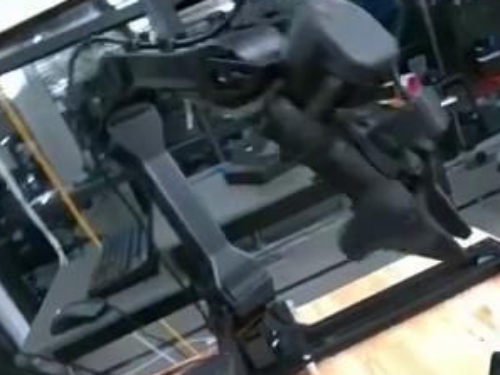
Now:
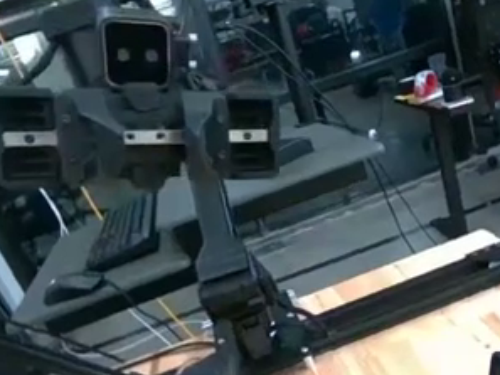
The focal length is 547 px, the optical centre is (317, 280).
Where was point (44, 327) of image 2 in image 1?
[53, 356]
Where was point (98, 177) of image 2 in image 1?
[93, 207]
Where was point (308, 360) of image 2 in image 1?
[311, 367]
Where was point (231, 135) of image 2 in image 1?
moved
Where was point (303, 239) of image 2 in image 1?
[301, 249]
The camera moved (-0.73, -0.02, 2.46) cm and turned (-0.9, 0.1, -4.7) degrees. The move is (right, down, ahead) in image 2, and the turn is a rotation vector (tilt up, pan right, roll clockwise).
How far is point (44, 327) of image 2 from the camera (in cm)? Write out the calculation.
Same point in image 1: (53, 356)
Lens distortion: small
Without the rotation = (53, 356) rotated by (0.9, -0.1, 4.7) degrees = (47, 325)
Shift in x = 47 - 44 = 3 px, too small to triangulate
Depth by eye ~ 98.4 cm
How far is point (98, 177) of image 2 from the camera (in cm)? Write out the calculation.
Same point in image 1: (93, 207)
Lens distortion: small
Without the rotation = (93, 207) rotated by (0.9, -0.1, 4.7) degrees = (98, 180)
Shift in y = 180 - 177 = 3 px, too small to triangulate
Depth by eye ~ 37.9 cm
